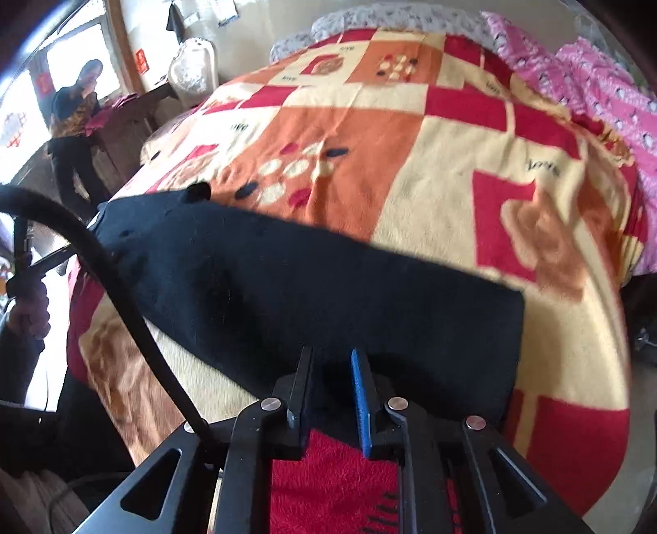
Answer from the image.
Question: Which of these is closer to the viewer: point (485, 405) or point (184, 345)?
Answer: point (485, 405)

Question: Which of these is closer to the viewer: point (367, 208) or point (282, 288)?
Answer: point (282, 288)

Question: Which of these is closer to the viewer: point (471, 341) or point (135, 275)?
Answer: point (471, 341)

